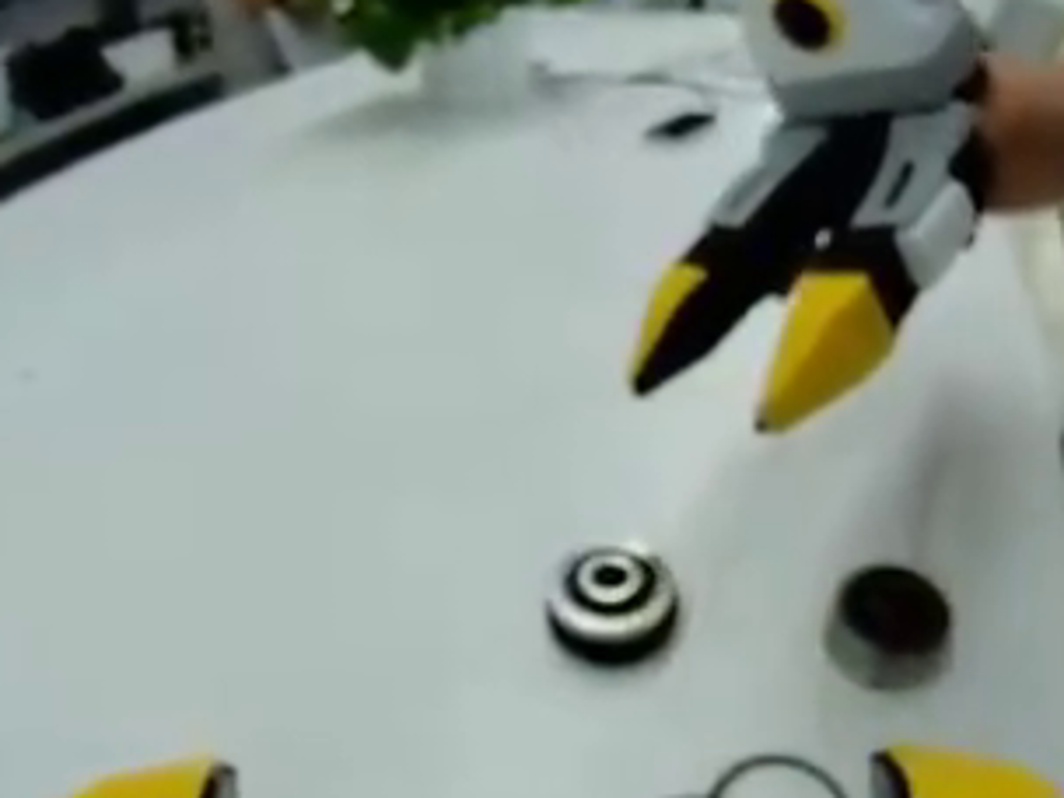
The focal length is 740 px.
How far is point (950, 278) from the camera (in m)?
0.438
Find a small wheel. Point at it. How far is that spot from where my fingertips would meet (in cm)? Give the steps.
Where the fingertips would meet: pixel (560, 769), depth ≈ 11.6 cm
Small wheel: pixel (610, 610), depth ≈ 22.6 cm
Forward = object depth − fingertip depth = 22.6 − 11.6 = 11.0 cm
Right of the fingertips ≈ 1.9 cm
Down from the fingertips ≈ 0.1 cm
Total distance = √(forward² + right² + down²) = √(11.0² + 1.9² + 0.1²) = 11.2 cm
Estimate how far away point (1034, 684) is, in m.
0.203
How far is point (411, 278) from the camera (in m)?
0.470
